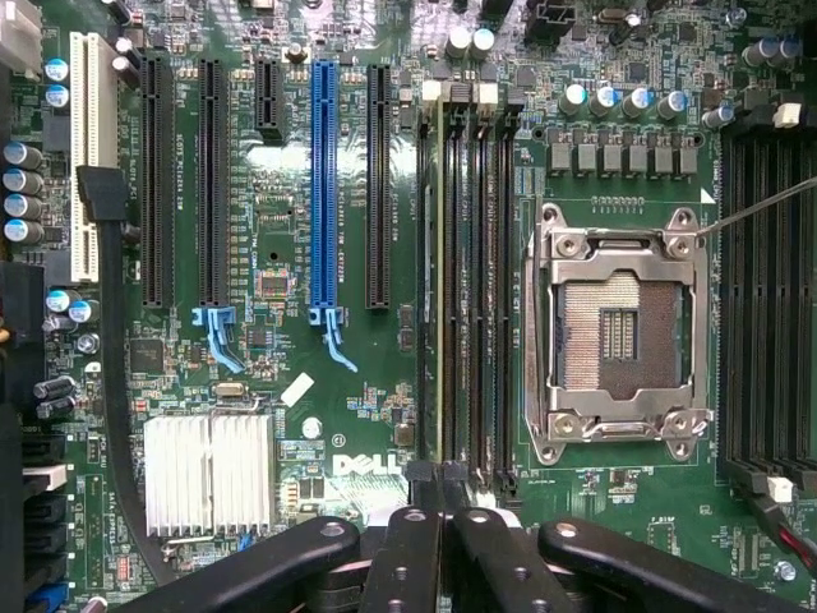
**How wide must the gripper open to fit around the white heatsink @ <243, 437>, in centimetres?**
In reality, the white heatsink @ <243, 437> is 2.1 centimetres wide.

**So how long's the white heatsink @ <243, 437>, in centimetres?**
The longest measurement of the white heatsink @ <243, 437> is around 4.1 centimetres.

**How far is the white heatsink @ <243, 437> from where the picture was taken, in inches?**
The white heatsink @ <243, 437> is at a depth of 7.2 inches.

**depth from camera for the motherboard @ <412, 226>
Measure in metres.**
Along the camera's viewing axis, the motherboard @ <412, 226> is 0.194 metres out.

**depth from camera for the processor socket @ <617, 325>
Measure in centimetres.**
In this image, the depth of the processor socket @ <617, 325> is roughly 19.9 centimetres.

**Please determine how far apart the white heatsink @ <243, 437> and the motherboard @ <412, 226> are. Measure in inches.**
The motherboard @ <412, 226> lies at a distance from the white heatsink @ <243, 437> of about 4.0 inches.

